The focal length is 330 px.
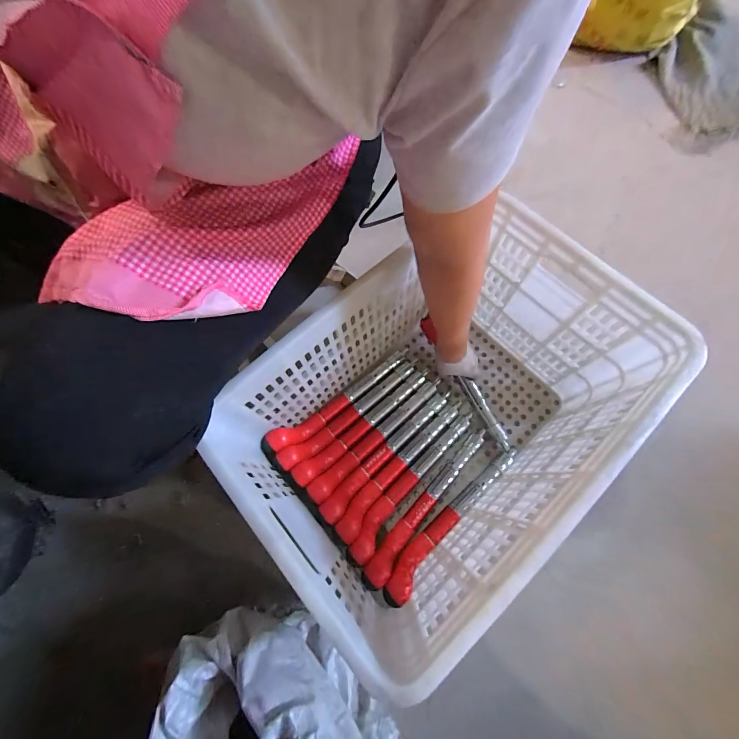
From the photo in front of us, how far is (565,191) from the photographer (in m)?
0.833

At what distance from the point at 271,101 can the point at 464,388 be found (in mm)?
575

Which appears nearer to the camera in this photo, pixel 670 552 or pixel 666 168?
pixel 670 552

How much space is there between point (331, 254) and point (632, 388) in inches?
17.37

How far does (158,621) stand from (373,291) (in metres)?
0.643

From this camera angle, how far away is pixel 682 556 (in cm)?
63.8

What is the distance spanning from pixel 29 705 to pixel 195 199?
76.3 cm

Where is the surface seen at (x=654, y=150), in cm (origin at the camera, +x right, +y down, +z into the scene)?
(80.6, -62.1, 93.8)

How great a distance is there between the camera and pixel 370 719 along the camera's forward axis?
45.5 cm

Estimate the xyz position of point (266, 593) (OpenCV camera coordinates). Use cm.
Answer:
(-16.7, 36.4, 53.9)

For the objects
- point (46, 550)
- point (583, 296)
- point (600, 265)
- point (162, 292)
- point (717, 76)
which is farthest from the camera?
point (717, 76)

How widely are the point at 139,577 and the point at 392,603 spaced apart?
455 mm

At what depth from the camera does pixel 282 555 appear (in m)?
0.331

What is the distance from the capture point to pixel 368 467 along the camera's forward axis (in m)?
0.601

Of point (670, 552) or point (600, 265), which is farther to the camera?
point (670, 552)

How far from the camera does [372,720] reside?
454mm

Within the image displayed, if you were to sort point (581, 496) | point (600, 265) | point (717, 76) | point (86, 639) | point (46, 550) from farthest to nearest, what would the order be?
point (717, 76)
point (46, 550)
point (86, 639)
point (600, 265)
point (581, 496)

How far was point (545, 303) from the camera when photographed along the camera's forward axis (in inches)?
21.18

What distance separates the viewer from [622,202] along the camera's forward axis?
2.898 ft

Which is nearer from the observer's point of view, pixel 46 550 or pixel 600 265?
pixel 600 265

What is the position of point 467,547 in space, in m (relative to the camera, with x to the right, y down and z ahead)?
(0.134, 0.244, 0.455)

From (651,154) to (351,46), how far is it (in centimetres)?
120.5

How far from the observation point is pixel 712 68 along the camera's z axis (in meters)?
1.048
